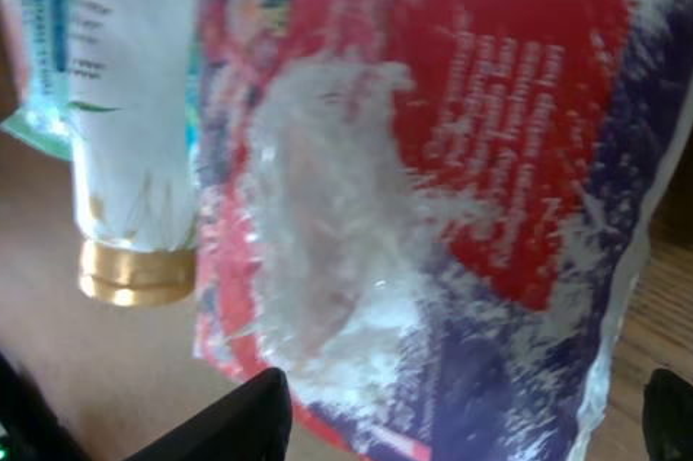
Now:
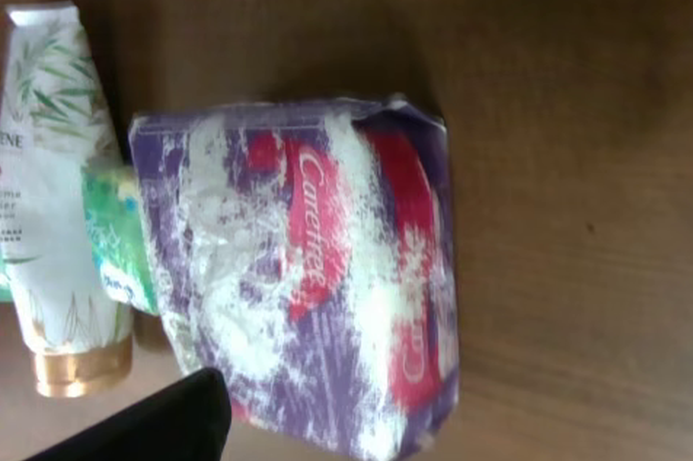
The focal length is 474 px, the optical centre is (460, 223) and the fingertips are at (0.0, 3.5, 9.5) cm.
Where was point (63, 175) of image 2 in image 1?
[172, 1]
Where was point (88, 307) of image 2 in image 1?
[163, 195]
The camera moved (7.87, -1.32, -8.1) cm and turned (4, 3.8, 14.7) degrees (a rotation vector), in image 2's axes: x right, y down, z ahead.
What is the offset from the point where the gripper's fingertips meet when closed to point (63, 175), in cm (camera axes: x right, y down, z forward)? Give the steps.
In image 1: (172, 1)
Lens distortion: small
Without the rotation = (172, 1) rotated by (-4, -3.8, -14.7) degrees = (91, 115)
Shift in y = 115 - 175 = -60 px
Pixels from centre = 115 - 223 = -108 px
Depth = (focal length × move down - pixels from centre × move ahead) / shift = (474 × (-1.32) - (-108) × (-8.1)) / (-60) = (-625.68 - 874.8) / (-60) = -1500.48 / (-60) = 25.0 cm
Right of the camera ≈ -21.2 cm
Down from the camera ≈ -2.6 cm
Offset = (right, down, depth) - fingertips = (-21.2, -2.6, 25.0) - (0.0, 3.5, 9.5) = (-21.2, -6.1, 15.5) cm
Would the fingertips close on that exact spot? no
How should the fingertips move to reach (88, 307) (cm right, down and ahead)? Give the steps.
In image 1: (163, 195)
Lens distortion: small, but there's too little parallax to triangulate reliably
Depth by eye ≈ 26.2 cm
Right of the camera ≈ -20.9 cm
Down from the camera ≈ 4.7 cm
Offset = (right, down, depth) - fingertips = (-20.9, 4.7, 26.2) - (0.0, 3.5, 9.5) = (-20.9, 1.2, 16.7) cm
Would the fingertips close on that exact spot? no
